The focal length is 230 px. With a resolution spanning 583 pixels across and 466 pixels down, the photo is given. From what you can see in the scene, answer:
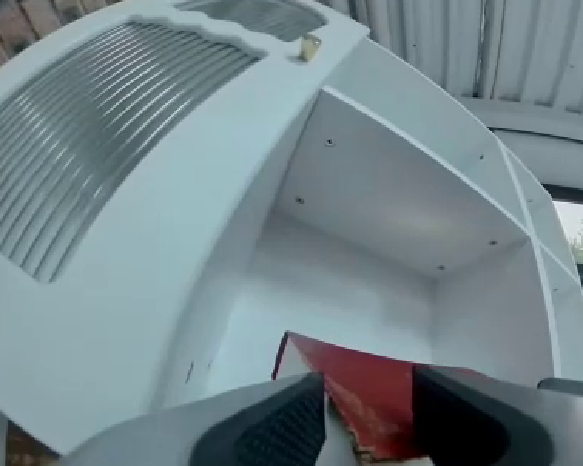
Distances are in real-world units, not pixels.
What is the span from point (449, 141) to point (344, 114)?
0.409 meters

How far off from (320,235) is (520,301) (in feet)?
1.184

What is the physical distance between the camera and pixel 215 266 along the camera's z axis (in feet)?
0.421

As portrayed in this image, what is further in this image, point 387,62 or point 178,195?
point 387,62

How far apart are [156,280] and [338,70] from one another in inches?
12.66

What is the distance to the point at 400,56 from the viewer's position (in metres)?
1.102

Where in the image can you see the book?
[378, 401]

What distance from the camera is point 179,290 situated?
0.311ft

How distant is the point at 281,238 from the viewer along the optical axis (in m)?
0.410

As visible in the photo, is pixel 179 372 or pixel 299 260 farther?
pixel 299 260

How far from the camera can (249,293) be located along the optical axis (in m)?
0.356

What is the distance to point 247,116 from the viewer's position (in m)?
0.153

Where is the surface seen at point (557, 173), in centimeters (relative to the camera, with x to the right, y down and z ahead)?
(160.4, -44.9, 84.7)

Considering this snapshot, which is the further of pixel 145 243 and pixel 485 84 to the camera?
pixel 485 84

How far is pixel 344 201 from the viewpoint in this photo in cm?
35.1

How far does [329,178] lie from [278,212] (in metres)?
0.134

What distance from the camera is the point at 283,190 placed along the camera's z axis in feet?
1.243

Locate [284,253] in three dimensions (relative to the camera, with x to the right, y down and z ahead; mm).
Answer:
(-12, 35, 398)
